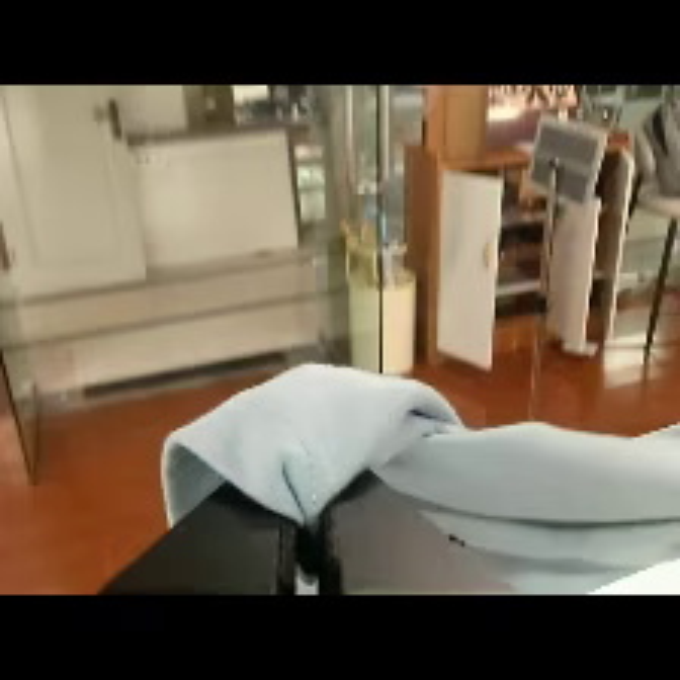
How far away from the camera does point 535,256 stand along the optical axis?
1.654 m

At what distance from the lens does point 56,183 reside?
141.0cm

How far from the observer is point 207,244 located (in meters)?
1.568

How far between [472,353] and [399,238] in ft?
0.970

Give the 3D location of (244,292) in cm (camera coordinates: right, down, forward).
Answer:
(-16.0, -13.1, 162.5)

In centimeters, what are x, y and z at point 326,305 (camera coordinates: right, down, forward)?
(2.3, -10.8, 168.9)

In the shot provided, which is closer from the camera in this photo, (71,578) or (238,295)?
(71,578)

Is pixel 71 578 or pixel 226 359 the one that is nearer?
pixel 71 578

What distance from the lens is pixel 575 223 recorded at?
1557 millimetres

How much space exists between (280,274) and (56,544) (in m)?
0.764

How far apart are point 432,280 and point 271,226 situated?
0.370 m

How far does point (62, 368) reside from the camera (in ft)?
5.032

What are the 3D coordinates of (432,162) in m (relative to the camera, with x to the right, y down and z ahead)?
(0.237, -0.386, 1.485)

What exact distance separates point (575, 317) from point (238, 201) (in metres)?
0.784

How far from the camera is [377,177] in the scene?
153.0 centimetres

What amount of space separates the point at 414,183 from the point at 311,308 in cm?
36.4

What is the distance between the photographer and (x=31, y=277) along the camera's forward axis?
4.780 feet

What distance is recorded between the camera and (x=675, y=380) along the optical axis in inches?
59.08

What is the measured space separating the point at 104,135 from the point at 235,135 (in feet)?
0.849

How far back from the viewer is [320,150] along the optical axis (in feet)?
5.091

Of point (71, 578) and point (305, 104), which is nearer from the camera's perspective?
point (71, 578)
